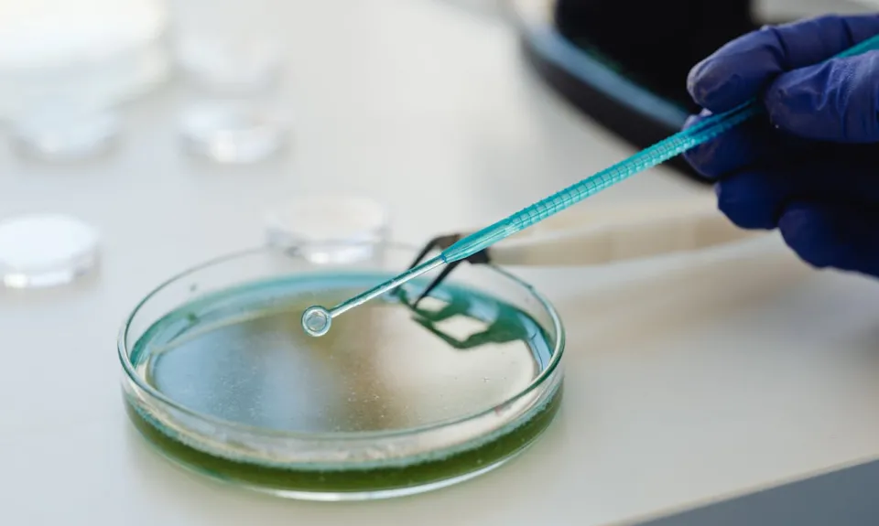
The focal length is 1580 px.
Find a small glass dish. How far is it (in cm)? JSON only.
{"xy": [341, 379], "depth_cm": 33.2}
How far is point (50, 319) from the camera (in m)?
0.383
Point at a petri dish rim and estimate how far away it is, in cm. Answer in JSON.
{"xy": [336, 436], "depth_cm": 30.2}
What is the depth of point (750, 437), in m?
0.333
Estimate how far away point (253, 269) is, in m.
0.380
